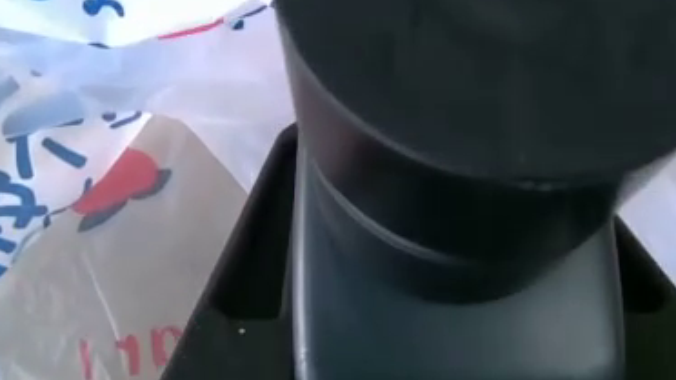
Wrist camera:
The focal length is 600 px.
nearer to lens (the spot at [128, 286] / the spot at [2, 110]): the spot at [2, 110]
point-to-point distance the spot at [155, 277]–the spot at [2, 260]: 4.2 cm
the spot at [226, 180] camera depth: 19.5 cm
